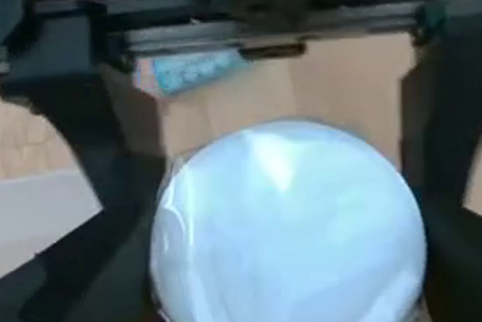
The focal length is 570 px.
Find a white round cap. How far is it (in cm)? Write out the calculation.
Position in the image: (289, 231)
Edge pixels: (152, 250), (424, 250)
Size in pixels = 424 − 152 = 272 px
Physical size ≈ 4.4 cm
Distance = focal length × physical size ÷ size in pixels = 570 × 4.4 ÷ 272 = 9.2 cm
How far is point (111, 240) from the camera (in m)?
0.08
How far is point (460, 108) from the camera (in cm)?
13.1
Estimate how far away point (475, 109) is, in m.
0.13
